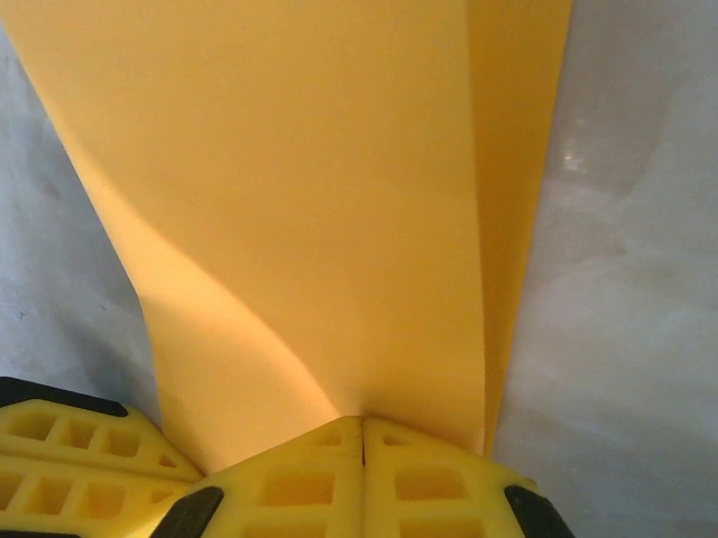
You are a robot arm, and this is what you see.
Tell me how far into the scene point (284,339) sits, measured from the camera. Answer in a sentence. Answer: The distance from the camera to point (284,339) is 10cm.
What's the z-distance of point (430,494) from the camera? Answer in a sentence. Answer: In this image, the depth of point (430,494) is roughly 7cm.
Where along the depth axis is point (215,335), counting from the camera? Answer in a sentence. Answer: Point (215,335) sits 11cm from the camera.
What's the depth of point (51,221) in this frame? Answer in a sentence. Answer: In this image, the depth of point (51,221) is roughly 15cm.
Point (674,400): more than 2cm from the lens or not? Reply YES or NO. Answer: YES
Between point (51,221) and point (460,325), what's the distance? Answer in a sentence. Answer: The distance separating point (51,221) and point (460,325) is roughly 15cm.
